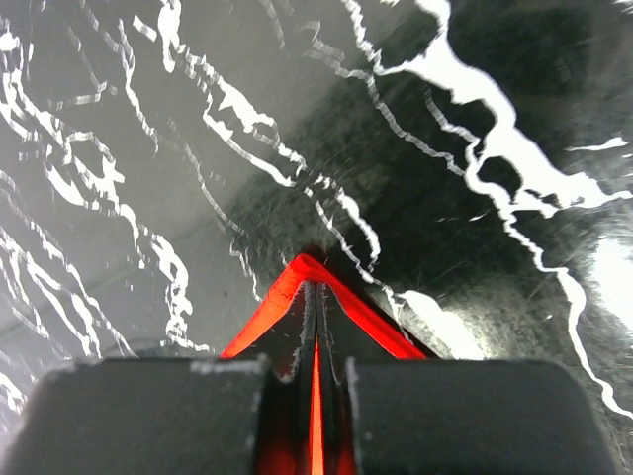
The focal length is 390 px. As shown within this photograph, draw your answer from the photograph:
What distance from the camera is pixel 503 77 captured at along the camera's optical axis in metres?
0.101

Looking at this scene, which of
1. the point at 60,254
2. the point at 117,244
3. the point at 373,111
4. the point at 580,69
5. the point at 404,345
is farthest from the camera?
the point at 60,254

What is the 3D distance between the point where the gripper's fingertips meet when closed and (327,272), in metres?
0.009

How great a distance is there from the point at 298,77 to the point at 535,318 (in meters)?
0.108

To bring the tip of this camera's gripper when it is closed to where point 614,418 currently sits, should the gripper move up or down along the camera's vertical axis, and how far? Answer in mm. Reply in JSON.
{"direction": "down", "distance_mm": 38}

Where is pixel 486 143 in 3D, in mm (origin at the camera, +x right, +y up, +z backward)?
(47, 28, -109)

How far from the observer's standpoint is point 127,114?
0.164 m

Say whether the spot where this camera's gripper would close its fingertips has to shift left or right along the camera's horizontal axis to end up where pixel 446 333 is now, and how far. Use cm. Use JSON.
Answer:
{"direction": "right", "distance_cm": 4.7}

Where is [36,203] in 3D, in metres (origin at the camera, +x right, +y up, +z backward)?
(-0.166, 0.022, -0.223)

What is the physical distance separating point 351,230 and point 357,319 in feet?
0.113

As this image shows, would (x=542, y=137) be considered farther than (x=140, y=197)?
No

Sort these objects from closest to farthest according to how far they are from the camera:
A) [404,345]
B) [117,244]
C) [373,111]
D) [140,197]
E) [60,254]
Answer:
1. [373,111]
2. [404,345]
3. [140,197]
4. [117,244]
5. [60,254]

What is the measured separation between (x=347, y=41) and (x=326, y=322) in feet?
0.268

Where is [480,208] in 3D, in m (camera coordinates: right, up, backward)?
(0.048, 0.010, -0.116)

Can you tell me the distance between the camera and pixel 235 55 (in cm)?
13.1

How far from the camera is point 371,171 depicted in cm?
12.7

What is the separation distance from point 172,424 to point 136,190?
0.171m

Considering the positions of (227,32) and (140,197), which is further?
(140,197)

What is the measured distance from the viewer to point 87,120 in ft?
0.578

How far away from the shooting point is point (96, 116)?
17.3 centimetres

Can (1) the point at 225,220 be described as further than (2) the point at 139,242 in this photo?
No

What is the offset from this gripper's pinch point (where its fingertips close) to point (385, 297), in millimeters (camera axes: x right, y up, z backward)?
(26, -1, 5)

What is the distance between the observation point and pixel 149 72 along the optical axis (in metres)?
0.150

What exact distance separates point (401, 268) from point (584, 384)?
6.9cm

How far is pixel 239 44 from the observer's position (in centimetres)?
12.9

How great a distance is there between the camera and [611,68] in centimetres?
9.1
